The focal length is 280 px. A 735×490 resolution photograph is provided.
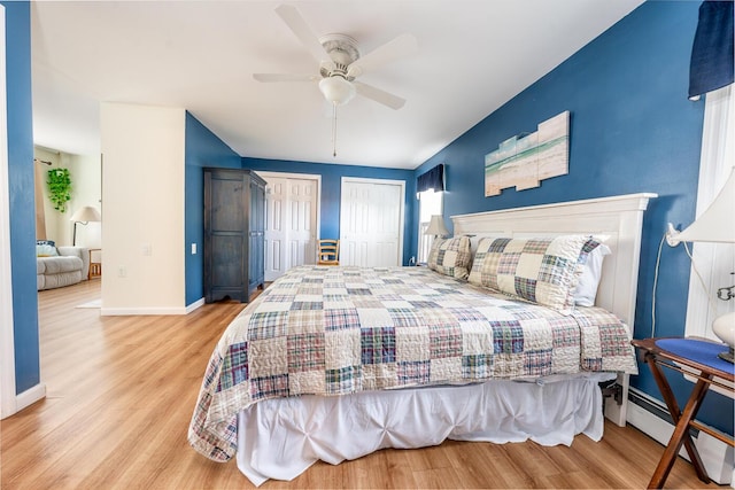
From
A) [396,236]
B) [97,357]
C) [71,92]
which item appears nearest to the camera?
[97,357]

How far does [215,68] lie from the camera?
233 centimetres

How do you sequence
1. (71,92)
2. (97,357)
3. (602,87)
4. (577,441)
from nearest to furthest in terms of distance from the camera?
(577,441) < (602,87) < (97,357) < (71,92)

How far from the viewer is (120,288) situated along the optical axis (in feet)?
10.6

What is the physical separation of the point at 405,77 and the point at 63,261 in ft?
19.9

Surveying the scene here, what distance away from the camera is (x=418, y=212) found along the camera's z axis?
534 centimetres

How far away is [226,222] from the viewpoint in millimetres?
3854

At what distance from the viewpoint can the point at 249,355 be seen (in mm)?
1143

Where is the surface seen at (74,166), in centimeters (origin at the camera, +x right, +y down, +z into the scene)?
(-598, -159, 570)

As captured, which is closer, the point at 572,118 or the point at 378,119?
the point at 572,118

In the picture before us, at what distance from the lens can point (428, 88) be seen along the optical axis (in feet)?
8.31

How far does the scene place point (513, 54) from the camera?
2.02 m

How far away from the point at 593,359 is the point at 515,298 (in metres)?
0.46

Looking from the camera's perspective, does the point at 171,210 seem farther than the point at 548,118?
Yes

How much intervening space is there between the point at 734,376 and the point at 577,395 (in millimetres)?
731

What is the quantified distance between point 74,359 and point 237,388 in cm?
209

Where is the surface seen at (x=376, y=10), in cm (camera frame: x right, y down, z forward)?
(5, -139, 166)

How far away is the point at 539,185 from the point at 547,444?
182 centimetres

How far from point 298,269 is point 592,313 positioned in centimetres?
223

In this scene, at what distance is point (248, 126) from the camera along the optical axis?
3658 mm

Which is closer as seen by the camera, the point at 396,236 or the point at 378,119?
the point at 378,119

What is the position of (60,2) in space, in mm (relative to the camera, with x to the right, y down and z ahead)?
(-1844, -1455, 1677)

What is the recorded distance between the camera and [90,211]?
5477 millimetres
